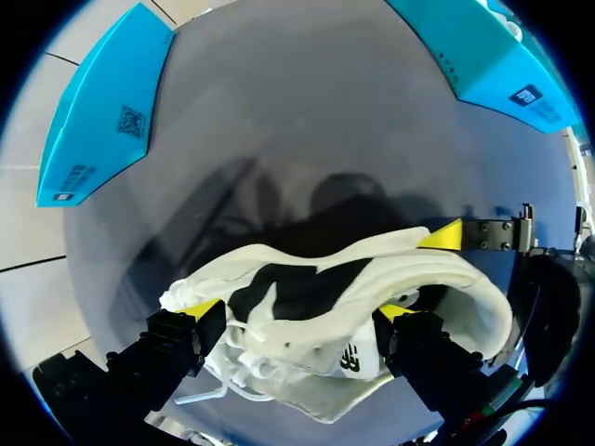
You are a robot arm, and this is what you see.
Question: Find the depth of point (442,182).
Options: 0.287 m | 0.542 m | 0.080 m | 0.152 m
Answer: 0.152 m

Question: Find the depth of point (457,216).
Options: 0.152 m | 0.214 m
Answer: 0.152 m

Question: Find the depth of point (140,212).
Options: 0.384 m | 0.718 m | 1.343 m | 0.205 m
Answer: 0.205 m

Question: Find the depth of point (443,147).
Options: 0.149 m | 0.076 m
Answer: 0.149 m

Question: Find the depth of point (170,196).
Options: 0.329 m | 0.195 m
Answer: 0.195 m

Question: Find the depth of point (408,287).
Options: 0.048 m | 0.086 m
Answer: 0.086 m

